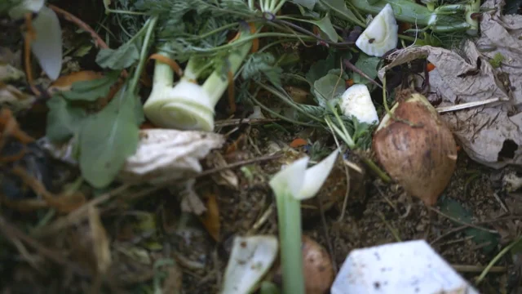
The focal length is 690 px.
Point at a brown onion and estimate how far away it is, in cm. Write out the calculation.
Location: (416, 147)
Edge pixels: (399, 91), (434, 203)
Size in pixels = √((434 - 399)² + (203 - 91)²) = 117 px
Physical size ≈ 8.9 cm
Distance from the camera = focal length · physical size / size in pixels = 690 · 8.9 / 117 = 52.5 cm
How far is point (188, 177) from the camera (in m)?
0.478
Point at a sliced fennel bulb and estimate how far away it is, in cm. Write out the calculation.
Location: (189, 95)
Edge pixels: (149, 119), (251, 45)
Size in pixels = √((251 - 149)² + (119 - 45)²) = 126 px
Physical size ≈ 9.2 cm
Distance from the camera = focal length · physical size / size in pixels = 690 · 9.2 / 126 = 50.4 cm
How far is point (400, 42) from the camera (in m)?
0.631
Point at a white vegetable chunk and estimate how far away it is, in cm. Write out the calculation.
Location: (379, 33)
Edge pixels: (367, 54), (392, 9)
Size in pixels = √((392 - 367)² + (54 - 9)²) = 51 px
Physical size ≈ 4.5 cm
Distance from the camera = focal length · physical size / size in pixels = 690 · 4.5 / 51 = 60.9 cm
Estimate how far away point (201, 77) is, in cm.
52.5
